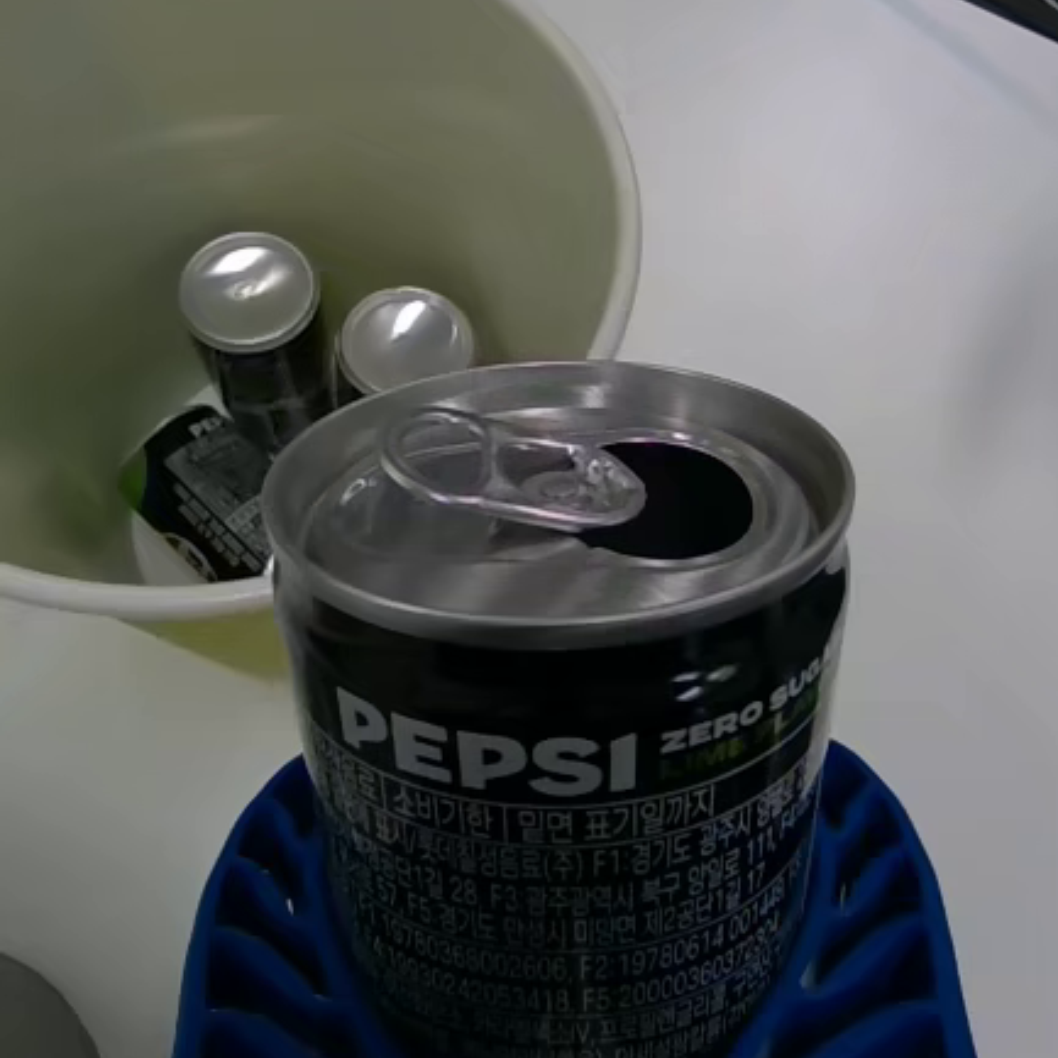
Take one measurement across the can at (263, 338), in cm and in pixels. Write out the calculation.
Physical size ≈ 4.1 cm
Opposite edges: (206, 363), (318, 314)
Size in the image = sqrt((318 - 206)^2 + (363 - 314)^2) = 122 px
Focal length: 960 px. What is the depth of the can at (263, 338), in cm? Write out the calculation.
Depth = focal length * physical size / size in the image = 960 * 4.1 / 122 = 32.3 cm
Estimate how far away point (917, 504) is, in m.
0.479
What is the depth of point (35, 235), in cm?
31.2
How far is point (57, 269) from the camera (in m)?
0.328
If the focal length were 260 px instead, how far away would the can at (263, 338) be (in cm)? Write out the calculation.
Depth = focal length * physical size / size in the image = 260 * 4.1 / 122 = 8.7 cm
